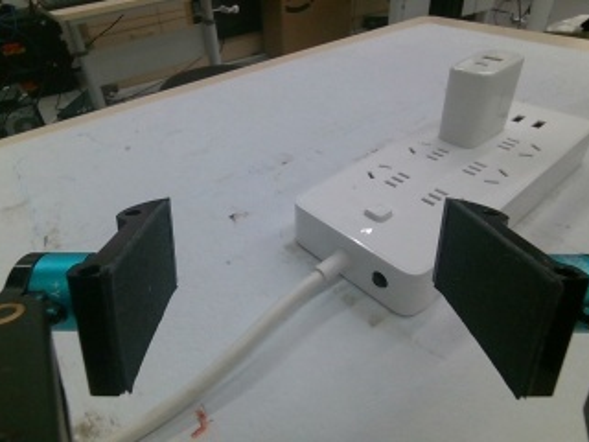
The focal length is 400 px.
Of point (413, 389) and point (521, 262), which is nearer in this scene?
point (521, 262)

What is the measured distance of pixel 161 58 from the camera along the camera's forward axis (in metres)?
1.87

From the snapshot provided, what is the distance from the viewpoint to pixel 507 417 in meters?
0.16

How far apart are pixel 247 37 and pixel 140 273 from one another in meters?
2.94

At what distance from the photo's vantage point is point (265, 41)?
9.003 feet

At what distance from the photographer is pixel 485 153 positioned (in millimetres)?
260

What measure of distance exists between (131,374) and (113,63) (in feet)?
6.61

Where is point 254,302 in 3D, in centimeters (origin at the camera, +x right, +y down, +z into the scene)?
(-2.1, 4.3, 20.9)

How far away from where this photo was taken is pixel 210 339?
0.19 metres

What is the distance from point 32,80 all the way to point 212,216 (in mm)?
2695

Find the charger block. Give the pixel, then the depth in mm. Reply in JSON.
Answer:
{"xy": [481, 98], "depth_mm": 248}

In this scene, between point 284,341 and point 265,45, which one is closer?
point 284,341

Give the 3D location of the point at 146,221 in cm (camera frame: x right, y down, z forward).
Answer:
(-3.3, 0.0, 8.7)

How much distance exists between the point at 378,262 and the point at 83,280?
0.481 ft

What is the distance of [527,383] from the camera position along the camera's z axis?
0.08 meters

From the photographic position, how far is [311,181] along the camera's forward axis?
297 millimetres

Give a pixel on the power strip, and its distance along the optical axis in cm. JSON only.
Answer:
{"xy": [451, 174], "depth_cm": 24.4}

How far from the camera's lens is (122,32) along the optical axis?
1.99 metres

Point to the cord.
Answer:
(249, 336)

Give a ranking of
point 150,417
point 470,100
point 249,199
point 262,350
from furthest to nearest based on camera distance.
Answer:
point 249,199
point 470,100
point 262,350
point 150,417
